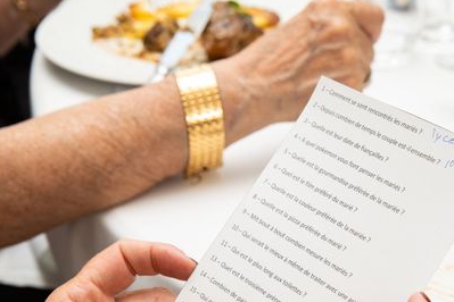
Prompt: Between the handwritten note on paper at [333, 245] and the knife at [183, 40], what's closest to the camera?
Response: handwritten note on paper

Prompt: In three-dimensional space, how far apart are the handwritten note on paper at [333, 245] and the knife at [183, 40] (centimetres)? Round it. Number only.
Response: 46

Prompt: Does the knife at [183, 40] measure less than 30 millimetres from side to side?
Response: yes

